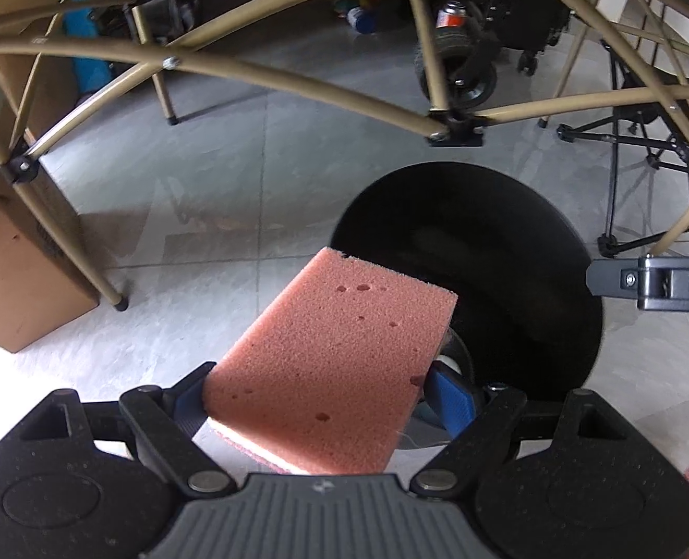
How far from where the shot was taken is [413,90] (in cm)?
80.0

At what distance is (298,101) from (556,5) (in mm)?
654

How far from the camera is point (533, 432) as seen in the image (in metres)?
0.09

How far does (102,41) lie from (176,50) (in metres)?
0.05

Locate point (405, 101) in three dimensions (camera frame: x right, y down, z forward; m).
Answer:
(0.135, -0.387, 0.780)

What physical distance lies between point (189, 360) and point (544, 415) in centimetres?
50.1

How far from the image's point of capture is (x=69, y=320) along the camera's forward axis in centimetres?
50.9

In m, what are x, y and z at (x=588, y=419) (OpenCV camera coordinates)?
(0.063, 0.036, 0.081)

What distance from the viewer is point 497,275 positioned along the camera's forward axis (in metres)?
0.40

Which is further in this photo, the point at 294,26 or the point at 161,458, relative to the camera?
the point at 294,26

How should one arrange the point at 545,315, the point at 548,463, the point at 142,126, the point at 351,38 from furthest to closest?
1. the point at 351,38
2. the point at 142,126
3. the point at 545,315
4. the point at 548,463

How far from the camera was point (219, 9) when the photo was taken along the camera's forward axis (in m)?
0.98

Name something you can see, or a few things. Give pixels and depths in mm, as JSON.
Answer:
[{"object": "bin", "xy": [510, 258], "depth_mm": 366}]

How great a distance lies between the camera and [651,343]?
53.8 centimetres

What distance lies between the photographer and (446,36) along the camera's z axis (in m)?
0.66

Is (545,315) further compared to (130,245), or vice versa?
(130,245)

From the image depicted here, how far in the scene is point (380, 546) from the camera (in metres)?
0.04

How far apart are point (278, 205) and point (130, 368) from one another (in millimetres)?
352
